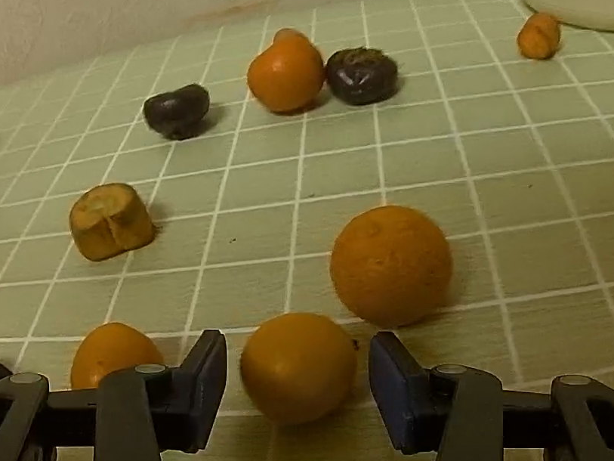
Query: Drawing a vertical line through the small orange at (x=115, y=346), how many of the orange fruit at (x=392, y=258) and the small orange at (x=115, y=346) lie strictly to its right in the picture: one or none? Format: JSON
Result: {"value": "one"}
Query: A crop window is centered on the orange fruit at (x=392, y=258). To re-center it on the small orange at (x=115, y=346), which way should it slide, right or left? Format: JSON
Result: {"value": "left"}
